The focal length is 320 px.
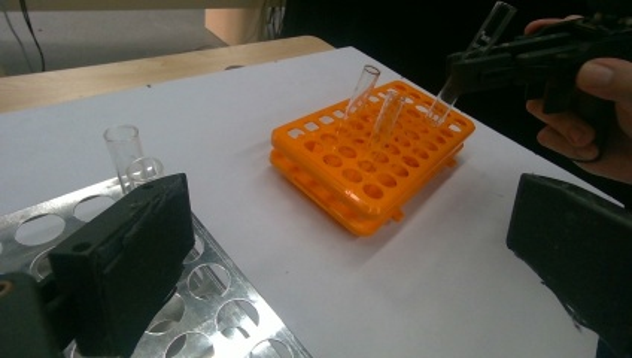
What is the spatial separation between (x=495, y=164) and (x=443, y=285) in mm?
239

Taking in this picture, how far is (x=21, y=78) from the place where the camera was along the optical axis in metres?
0.37

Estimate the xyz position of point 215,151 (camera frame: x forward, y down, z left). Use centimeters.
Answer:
(32.6, -2.7, 10.0)

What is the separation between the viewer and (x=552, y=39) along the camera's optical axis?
248 mm

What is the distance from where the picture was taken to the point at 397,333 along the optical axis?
23.2 cm

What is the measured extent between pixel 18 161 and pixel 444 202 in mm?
397

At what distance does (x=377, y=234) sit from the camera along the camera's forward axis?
29.6cm

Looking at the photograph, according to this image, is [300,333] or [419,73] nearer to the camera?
[300,333]

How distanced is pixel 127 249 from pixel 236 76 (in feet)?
1.38

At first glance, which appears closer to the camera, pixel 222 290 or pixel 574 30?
pixel 222 290

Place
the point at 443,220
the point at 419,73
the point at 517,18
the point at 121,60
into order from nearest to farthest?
the point at 443,220 < the point at 517,18 < the point at 419,73 < the point at 121,60

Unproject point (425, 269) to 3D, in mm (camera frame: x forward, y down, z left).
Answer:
(280, 79, -97)

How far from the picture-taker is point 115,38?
5.819ft

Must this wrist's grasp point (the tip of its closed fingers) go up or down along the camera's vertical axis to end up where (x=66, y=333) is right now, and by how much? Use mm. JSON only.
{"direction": "down", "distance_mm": 20}

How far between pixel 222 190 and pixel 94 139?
132mm

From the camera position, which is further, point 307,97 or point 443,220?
point 307,97

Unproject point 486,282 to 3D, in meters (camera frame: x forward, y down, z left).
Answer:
(0.284, 0.093, -0.153)

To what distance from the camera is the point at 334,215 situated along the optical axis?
11.02 inches

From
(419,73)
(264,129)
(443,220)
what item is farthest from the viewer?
(419,73)

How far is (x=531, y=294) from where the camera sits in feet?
0.94

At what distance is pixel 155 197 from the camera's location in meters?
0.07

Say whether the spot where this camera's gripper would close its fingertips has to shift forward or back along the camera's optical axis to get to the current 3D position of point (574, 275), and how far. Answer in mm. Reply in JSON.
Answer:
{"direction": "back", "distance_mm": 42}

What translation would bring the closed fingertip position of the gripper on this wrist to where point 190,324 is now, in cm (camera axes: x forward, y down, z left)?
(2.4, 5.6, 6.3)

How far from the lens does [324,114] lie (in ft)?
1.09

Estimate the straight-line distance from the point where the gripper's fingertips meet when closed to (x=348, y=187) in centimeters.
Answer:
14.9

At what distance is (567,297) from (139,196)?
10.0cm

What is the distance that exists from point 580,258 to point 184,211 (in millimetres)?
92
